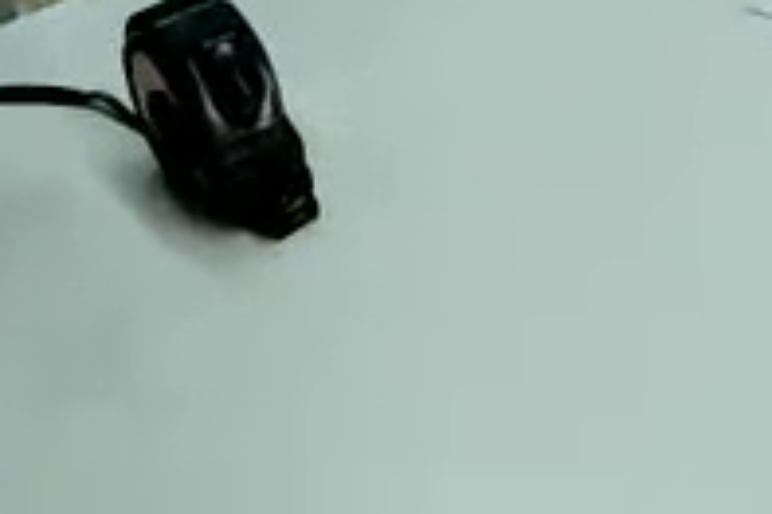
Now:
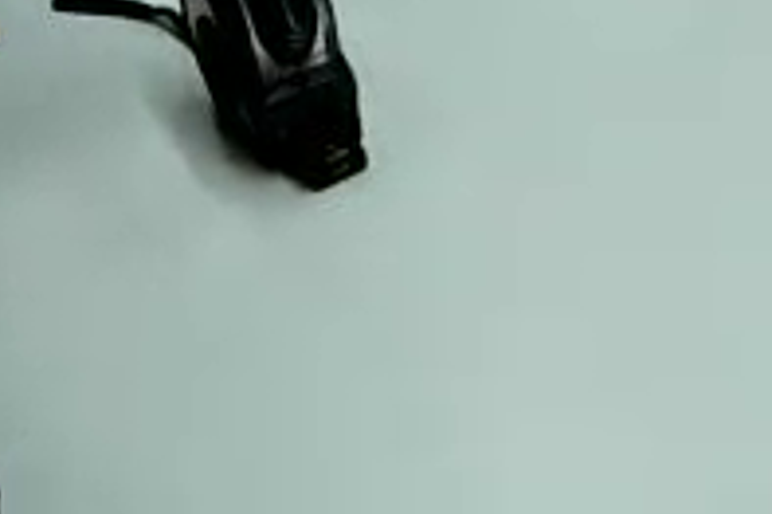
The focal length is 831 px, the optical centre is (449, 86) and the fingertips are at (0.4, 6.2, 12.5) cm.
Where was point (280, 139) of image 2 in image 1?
[237, 196]
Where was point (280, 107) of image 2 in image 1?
[236, 167]
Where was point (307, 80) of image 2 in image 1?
[258, 141]
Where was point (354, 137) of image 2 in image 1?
[307, 188]
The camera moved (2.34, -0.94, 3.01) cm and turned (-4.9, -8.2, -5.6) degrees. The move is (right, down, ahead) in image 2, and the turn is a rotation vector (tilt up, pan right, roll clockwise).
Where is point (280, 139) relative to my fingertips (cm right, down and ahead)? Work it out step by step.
In image 1: (237, 196)
Lens distortion: small
With the camera's turn undone = (237, 196) rotated by (4.9, 8.2, 5.6) degrees = (355, 108)
Disparity in x = 355 - 280 = 75 px
Pixels from centre = 355 - 449 = -94 px
Depth = (focal length × move right - pixels from centre × move ahead) / disparity = (831 × 2.34 - (-94) × 3.01) / 75 = (1944.54 - (-282.94)) / 75 = 2227.48 / 75 = 29.7 cm
Right of the camera = (x - centre x) × depth / focal length = (280 - 449) × 29.7 / 831 = -6.0 cm
Down from the camera = (y - centre y) × depth / focal length = (139 - 86) × 29.7 / 831 = 1.9 cm
From the fingertips = (right, down, depth) - fingertips = (-6.0, 1.9, 29.7) - (0.4, 6.2, 12.5) = (-6.4, -4.3, 17.2) cm
If I closed now, would that point be between the fingertips? no
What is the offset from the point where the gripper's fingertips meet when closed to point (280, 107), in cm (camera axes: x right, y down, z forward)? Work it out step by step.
In image 1: (236, 167)
Lens distortion: small
With the camera's turn undone = (236, 167) rotated by (4.9, 8.2, 5.6) degrees = (356, 80)
Disparity in x = 356 - 280 = 76 px
Pixels from centre = 356 - 449 = -93 px
Depth = (focal length × move right - pixels from centre × move ahead) / disparity = (831 × 2.34 - (-93) × 3.01) / 76 = (1944.54 - (-279.93)) / 76 = 2224.47 / 76 = 29.3 cm
Right of the camera = (x - centre x) × depth / focal length = (280 - 449) × 29.3 / 831 = -6.0 cm
Down from the camera = (y - centre y) × depth / focal length = (107 - 86) × 29.3 / 831 = 0.7 cm
From the fingertips = (right, down, depth) - fingertips = (-6.0, 0.7, 29.3) - (0.4, 6.2, 12.5) = (-6.4, -5.5, 16.8) cm
If I closed now, would that point be between the fingertips? no
